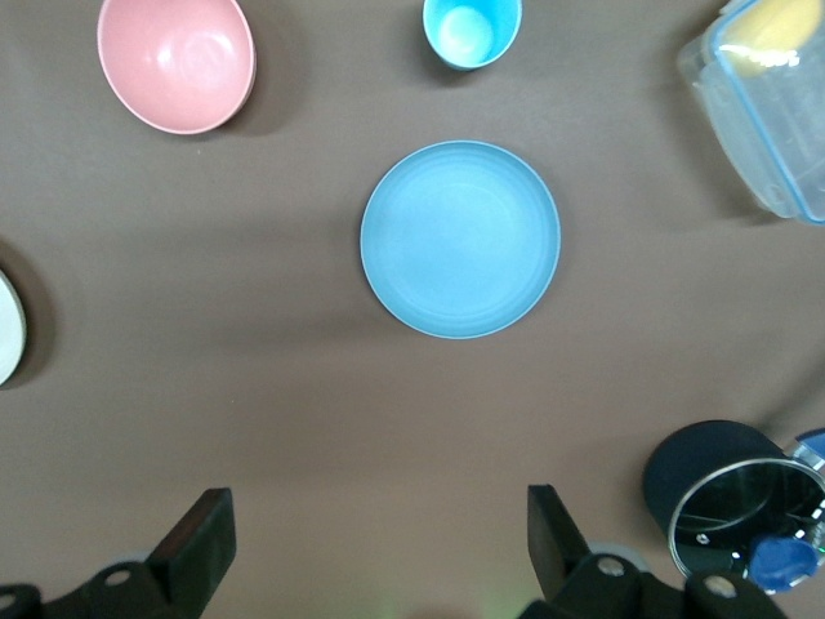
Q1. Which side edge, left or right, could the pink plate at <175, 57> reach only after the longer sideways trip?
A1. Right.

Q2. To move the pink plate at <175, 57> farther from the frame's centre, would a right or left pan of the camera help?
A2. Right.

